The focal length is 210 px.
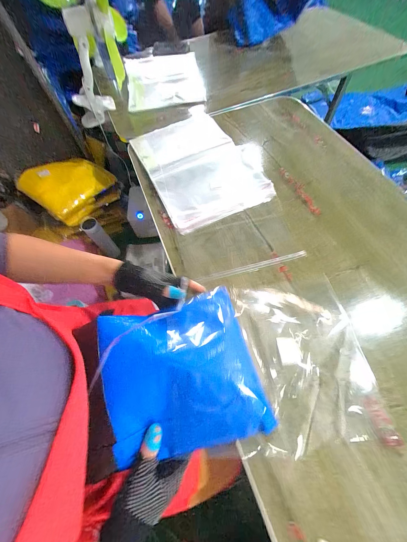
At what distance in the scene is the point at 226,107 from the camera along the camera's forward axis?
697 millimetres

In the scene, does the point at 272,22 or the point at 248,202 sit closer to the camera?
the point at 248,202

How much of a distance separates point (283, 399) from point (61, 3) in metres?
0.999

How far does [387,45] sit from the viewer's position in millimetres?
837

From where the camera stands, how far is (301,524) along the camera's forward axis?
0.272 meters

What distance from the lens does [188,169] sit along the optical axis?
21.96 inches

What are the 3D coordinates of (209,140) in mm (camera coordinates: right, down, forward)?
(17, -386, 613)

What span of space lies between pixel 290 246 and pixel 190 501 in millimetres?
506

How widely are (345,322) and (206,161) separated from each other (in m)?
0.504

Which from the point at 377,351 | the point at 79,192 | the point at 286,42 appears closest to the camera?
the point at 377,351

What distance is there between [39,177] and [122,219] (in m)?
0.330

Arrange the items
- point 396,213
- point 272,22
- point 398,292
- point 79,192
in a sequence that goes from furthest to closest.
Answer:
point 272,22 → point 79,192 → point 396,213 → point 398,292

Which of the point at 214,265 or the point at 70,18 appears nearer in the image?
the point at 214,265

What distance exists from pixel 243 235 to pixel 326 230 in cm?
18.9

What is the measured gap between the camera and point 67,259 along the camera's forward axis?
0.338m

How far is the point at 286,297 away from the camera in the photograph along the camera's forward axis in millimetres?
401

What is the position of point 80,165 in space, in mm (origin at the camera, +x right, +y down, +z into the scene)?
(-468, -404, 789)

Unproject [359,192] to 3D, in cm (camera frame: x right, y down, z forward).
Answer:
(39.4, -19.8, 52.4)

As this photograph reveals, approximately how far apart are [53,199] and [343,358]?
3.225ft

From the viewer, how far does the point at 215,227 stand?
1.613 feet

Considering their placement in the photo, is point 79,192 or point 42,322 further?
point 79,192

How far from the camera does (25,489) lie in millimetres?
159

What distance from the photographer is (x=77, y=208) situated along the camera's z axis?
772 mm
